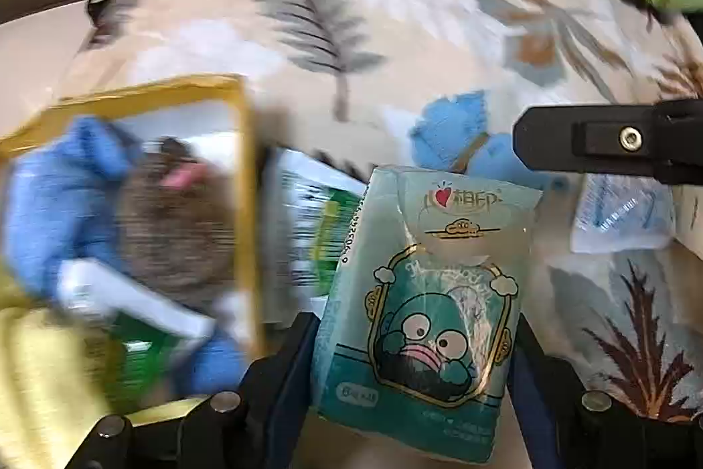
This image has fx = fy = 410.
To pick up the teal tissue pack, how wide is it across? 0.051 m
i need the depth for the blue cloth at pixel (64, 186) 0.135 m
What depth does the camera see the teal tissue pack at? 0.102 m
